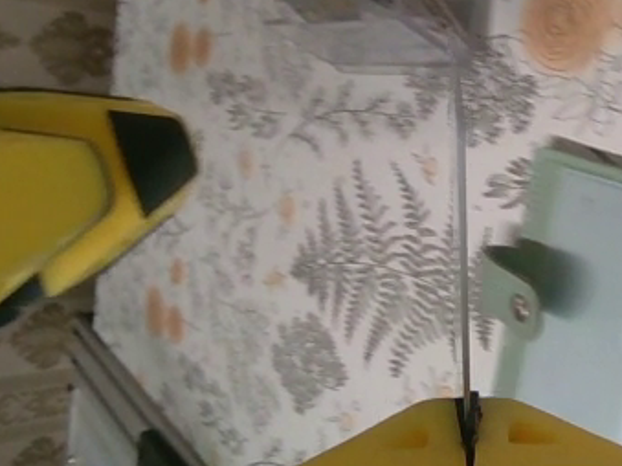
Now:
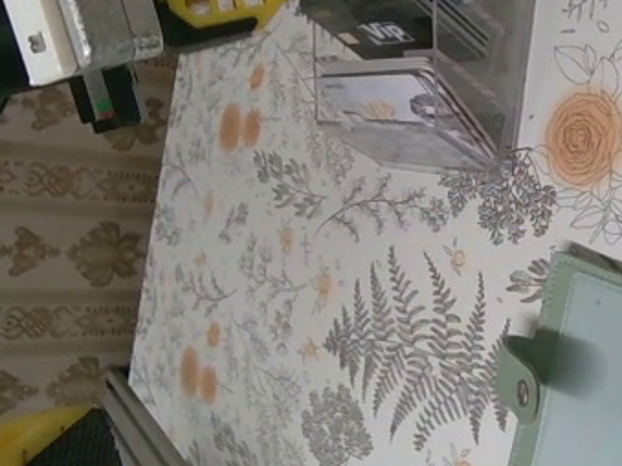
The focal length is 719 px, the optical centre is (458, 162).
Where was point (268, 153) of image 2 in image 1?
[221, 71]
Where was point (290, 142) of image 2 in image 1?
[244, 57]
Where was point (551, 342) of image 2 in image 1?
[538, 250]
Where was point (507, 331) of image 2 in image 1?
[487, 241]
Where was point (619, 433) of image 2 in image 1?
[616, 344]
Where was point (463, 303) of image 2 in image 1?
[437, 215]
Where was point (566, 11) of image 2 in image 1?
out of view
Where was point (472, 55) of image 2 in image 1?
out of view
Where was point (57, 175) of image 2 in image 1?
out of view
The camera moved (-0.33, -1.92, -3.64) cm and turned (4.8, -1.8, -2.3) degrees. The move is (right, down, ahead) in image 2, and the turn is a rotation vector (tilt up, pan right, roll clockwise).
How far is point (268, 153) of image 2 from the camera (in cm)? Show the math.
Match in image 1: (221, 71)
Lens distortion: small
Corrected for the turn = (221, 71) rotated by (-4.8, 1.8, 2.3) degrees = (250, 123)
Shift in y = 123 − 153 = -30 px
Pixels from centre = 123 − 162 = -39 px
Depth = (focal length × move down − pixels from centre × move ahead) ÷ shift = (719 × (-1.92) − (-39) × (-3.64)) ÷ (-30) = (-1380.48 − 141.96) ÷ (-30) = -1522.44 ÷ (-30) = 50.7 cm
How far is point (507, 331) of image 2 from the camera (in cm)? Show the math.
Match in image 1: (487, 241)
Lens distortion: small
Corrected for the turn = (487, 241) rotated by (-4.8, 1.8, 2.3) degrees = (506, 304)
Shift in y = 304 − 331 = -27 px
Pixels from centre = 304 − 162 = 142 px
Depth = (focal length × move down − pixels from centre × move ahead) ÷ shift = (719 × (-1.92) − 142 × (-3.64)) ÷ (-27) = (-1380.48 − (-516.88)) ÷ (-27) = -863.6 ÷ (-27) = 32.0 cm
